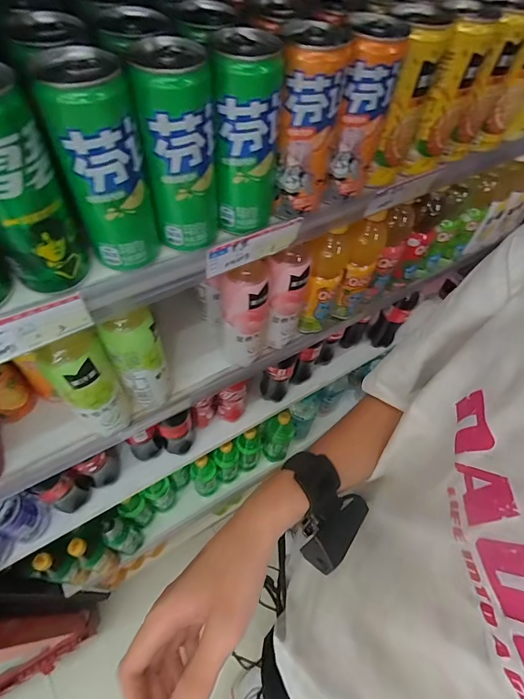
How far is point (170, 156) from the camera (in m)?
0.277
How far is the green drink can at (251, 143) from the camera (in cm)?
32.3
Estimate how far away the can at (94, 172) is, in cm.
28.6
